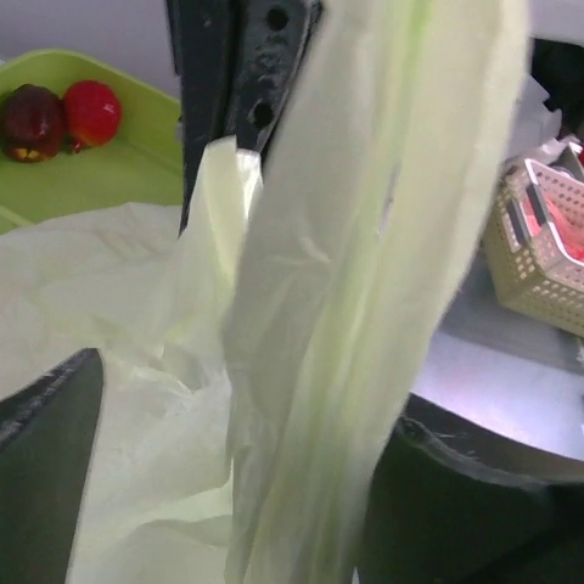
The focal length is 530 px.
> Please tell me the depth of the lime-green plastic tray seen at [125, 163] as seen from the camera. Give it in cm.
The camera is 66.2 centimeters from the lime-green plastic tray seen at [125, 163].
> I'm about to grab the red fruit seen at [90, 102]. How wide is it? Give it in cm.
I'd estimate 6.5 centimeters.
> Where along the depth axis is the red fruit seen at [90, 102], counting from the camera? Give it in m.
Its depth is about 0.608 meters.
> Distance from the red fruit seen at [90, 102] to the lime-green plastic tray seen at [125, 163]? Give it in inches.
Somewhere around 3.4 inches.
